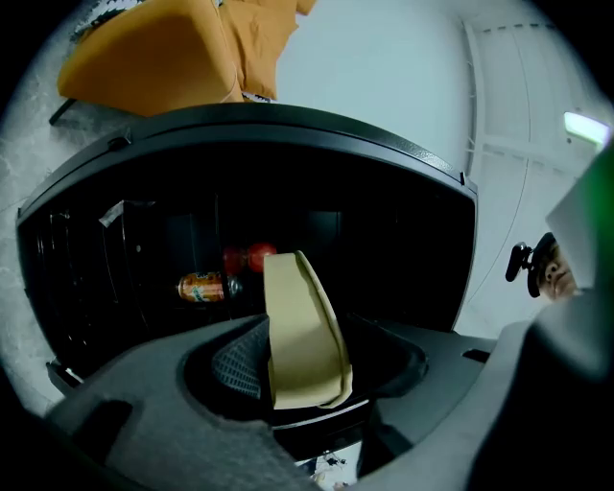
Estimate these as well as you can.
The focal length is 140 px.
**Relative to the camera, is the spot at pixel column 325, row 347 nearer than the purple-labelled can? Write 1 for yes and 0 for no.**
This photo doesn't show any purple-labelled can.

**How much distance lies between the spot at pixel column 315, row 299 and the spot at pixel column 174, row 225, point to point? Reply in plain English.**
Taking depth into account, the spot at pixel column 315, row 299 and the spot at pixel column 174, row 225 are 0.416 metres apart.

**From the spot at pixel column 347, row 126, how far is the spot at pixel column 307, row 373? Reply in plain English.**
Straight-line distance, the spot at pixel column 347, row 126 to the spot at pixel column 307, row 373: 0.169 metres.

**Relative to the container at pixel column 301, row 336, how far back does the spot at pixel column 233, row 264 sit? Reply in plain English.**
The difference in camera distance, the spot at pixel column 233, row 264 minus the container at pixel column 301, row 336, is 0.211 metres.

